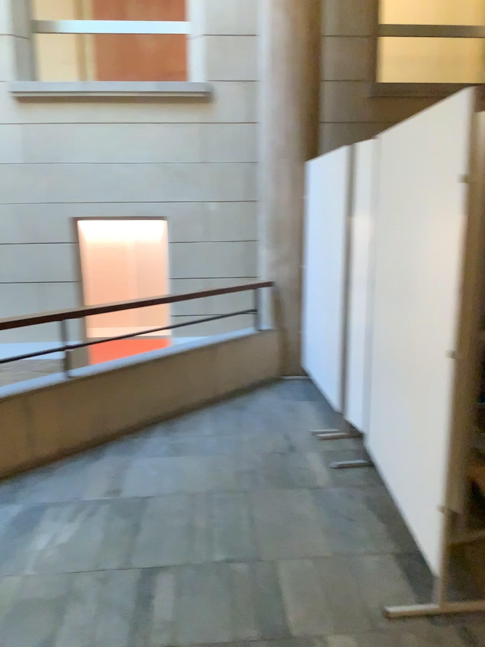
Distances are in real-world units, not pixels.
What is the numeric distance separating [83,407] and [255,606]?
1.93 m

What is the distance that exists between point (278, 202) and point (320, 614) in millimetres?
3376

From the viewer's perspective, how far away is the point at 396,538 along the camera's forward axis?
2.54m

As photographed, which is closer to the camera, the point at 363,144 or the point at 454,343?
the point at 454,343

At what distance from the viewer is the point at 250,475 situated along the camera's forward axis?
10.3 feet

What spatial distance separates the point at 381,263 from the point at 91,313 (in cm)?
199

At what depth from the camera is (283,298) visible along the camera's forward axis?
4938 millimetres

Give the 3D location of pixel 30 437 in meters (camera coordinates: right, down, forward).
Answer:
(-1.33, 0.76, 3.38)

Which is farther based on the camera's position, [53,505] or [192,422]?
[192,422]

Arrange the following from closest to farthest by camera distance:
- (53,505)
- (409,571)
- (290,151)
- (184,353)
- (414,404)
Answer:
1. (414,404)
2. (409,571)
3. (53,505)
4. (184,353)
5. (290,151)

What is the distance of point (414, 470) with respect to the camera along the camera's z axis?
84.9 inches

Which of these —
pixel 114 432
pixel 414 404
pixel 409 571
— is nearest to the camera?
pixel 414 404

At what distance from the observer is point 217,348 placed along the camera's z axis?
4539 mm

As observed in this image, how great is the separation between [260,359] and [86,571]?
2.76 meters

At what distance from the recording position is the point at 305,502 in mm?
2859

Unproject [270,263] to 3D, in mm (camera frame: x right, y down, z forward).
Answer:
(257, -477, 4789)

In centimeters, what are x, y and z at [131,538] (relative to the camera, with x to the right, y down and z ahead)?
(-53, 106, 257)

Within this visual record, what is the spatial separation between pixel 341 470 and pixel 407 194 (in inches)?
67.1

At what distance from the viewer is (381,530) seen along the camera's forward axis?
8.56 feet

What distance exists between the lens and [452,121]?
1.83m

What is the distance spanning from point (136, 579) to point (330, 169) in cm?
271

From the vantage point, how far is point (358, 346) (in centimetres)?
317
